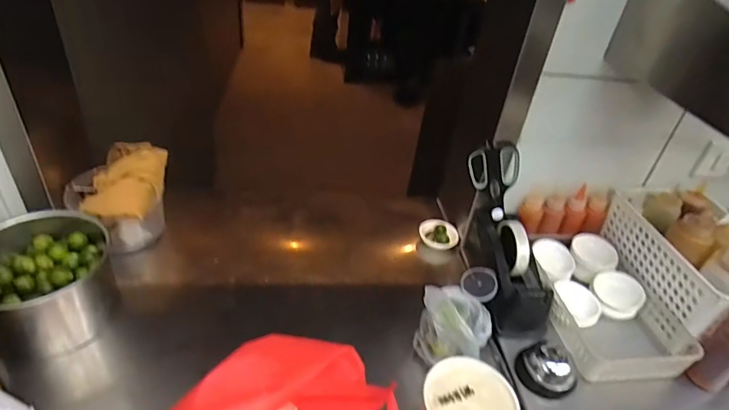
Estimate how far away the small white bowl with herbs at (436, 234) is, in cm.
85.9
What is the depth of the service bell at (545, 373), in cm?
62.0
